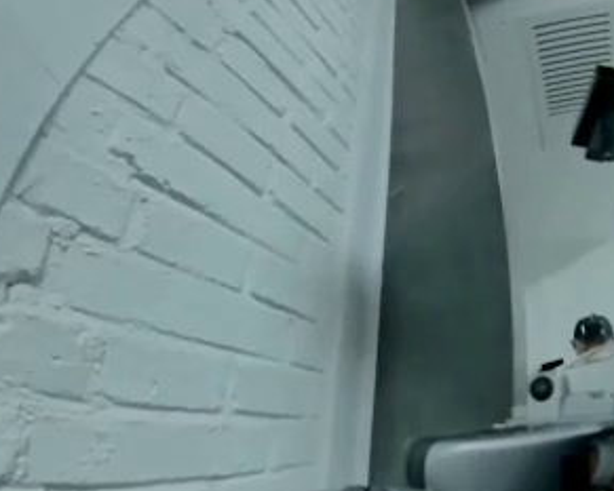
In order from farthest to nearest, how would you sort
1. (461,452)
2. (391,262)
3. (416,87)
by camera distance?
1. (416,87)
2. (391,262)
3. (461,452)

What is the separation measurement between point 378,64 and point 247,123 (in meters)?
0.509

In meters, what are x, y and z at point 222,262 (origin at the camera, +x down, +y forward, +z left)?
(0.015, 0.325, 0.086)

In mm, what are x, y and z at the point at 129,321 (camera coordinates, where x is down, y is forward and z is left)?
(55, 240, 145)

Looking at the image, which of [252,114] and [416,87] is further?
[416,87]

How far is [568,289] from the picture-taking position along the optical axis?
8.011 ft

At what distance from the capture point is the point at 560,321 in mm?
2369

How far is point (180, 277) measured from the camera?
0.286 metres

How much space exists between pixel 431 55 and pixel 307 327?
70.1 centimetres

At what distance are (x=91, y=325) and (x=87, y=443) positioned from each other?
0.291 feet

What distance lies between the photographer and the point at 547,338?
7.811 ft

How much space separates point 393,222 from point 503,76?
152.7 centimetres

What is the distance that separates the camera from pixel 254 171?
1.272ft

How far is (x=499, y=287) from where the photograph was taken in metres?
0.383

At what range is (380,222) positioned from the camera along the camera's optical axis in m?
0.562

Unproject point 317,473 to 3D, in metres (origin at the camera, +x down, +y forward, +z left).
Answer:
(0.289, 0.338, -0.008)

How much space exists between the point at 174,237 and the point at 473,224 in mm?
404

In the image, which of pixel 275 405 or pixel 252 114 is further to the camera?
pixel 252 114

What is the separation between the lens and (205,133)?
0.343m

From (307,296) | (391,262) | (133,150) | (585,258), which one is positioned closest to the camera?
(133,150)

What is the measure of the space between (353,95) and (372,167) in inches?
6.05

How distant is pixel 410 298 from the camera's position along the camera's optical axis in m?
0.464

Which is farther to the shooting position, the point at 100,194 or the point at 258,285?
the point at 258,285
